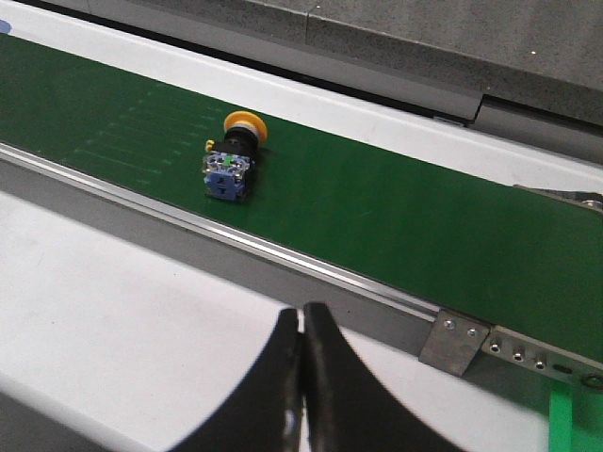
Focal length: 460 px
The spot at pixel (x=544, y=427) is at a depth of 0.320 m.
The estimated distance from the spot at pixel (x=366, y=346) to the spot at pixel (x=488, y=239) is 0.122 m.
Between the spot at pixel (x=543, y=343) and the spot at pixel (x=24, y=363), the nearer to the camera turns out to be the spot at pixel (x=543, y=343).
The distance separating the spot at pixel (x=543, y=343) and the spot at pixel (x=544, y=427) is roughly 0.079 m.
